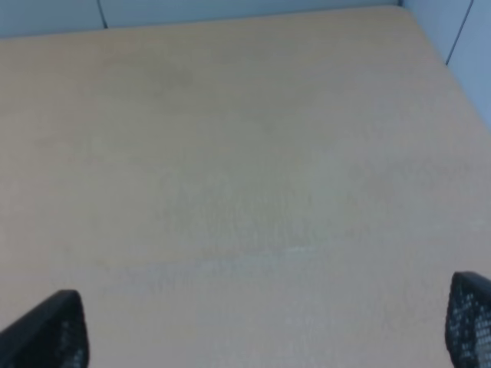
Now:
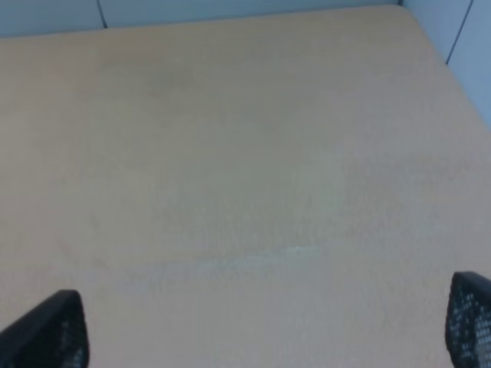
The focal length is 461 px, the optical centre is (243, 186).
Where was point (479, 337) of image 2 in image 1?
on the gripper
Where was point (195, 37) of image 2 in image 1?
[195, 37]
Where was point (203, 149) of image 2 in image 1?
[203, 149]
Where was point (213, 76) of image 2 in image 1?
[213, 76]
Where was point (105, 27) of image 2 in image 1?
[106, 27]
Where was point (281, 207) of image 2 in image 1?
[281, 207]
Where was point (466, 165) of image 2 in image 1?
[466, 166]
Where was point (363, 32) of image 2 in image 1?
[363, 32]
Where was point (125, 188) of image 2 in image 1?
[124, 188]
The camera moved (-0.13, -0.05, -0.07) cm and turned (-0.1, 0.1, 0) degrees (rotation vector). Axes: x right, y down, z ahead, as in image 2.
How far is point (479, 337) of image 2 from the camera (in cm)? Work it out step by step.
Match in image 1: it moves with the camera, so can't triangulate
Depth by eye ≈ 11.3 cm
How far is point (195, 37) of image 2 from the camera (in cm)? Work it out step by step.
Match in image 1: (195, 37)
Lens distortion: small
With the camera's turn undone = (195, 37) rotated by (0.1, -0.1, 0) degrees = (194, 36)
Shift in x = 194 - 195 = -1 px, too small to triangulate
Depth by eye ≈ 64.7 cm
